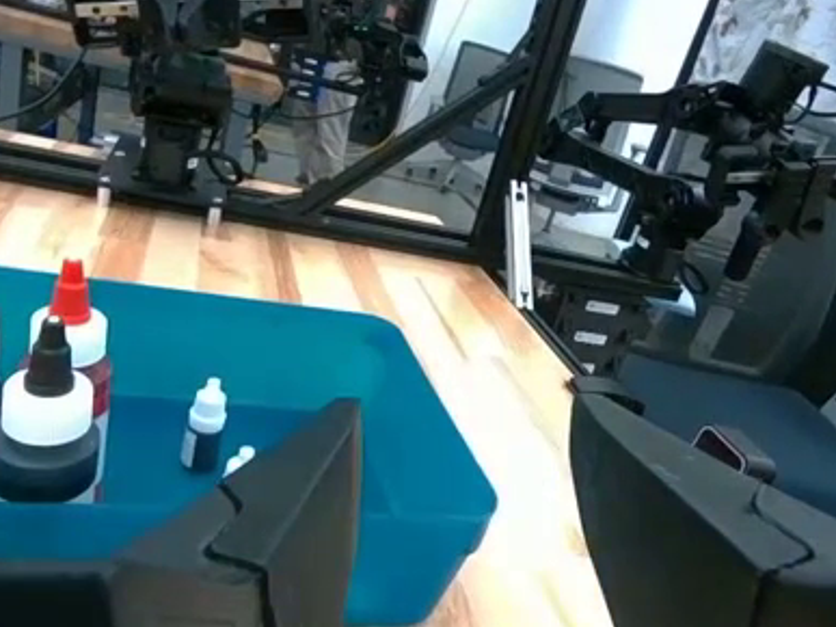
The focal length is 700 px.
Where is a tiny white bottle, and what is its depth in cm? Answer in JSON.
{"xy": [210, 403], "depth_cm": 34.8}
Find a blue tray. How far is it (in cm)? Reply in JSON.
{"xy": [297, 357], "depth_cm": 43.1}
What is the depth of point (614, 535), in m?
0.087
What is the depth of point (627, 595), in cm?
8.4
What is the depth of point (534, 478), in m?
0.445
